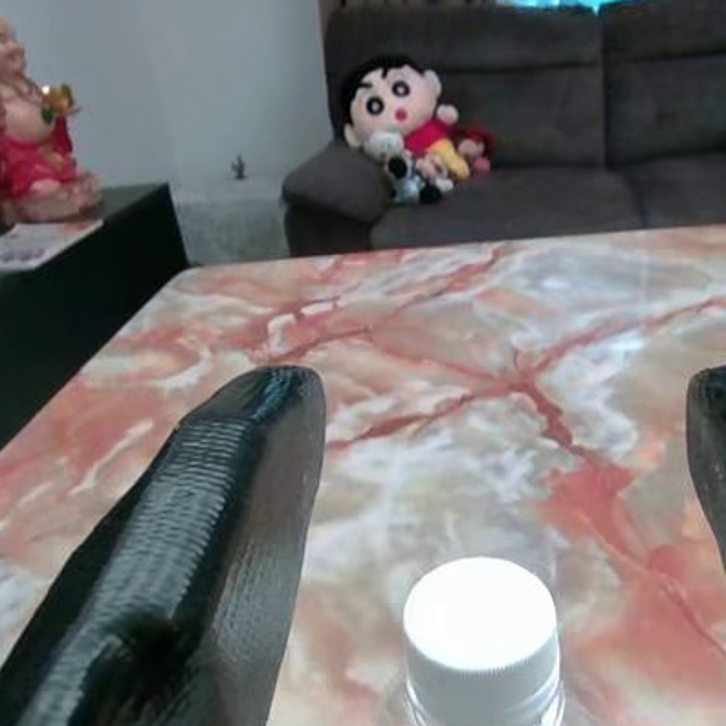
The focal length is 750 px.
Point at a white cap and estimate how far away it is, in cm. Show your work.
Pixel: (479, 615)
Edge pixels: (406, 645), (558, 645)
Apparent span = 558 - 406 = 152 px
True span ≈ 2.9 cm
Distance = focal length * true span / apparent span = 750 * 2.9 / 152 = 14.3 cm
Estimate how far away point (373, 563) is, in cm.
35.3
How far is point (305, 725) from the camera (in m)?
0.28
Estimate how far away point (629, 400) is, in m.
0.47
